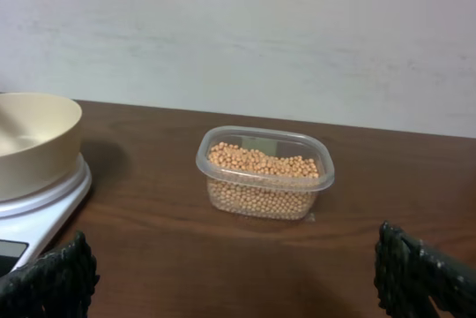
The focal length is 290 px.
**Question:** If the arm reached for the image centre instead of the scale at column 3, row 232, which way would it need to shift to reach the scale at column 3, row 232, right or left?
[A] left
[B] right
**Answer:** A

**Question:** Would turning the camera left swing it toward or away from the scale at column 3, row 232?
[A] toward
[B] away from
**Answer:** A

